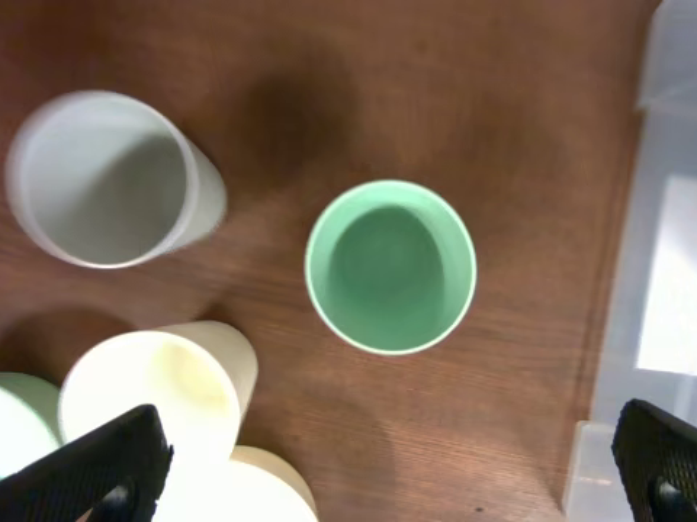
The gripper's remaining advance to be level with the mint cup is 191 millimeters.
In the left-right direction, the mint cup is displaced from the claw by 3 millimeters left.
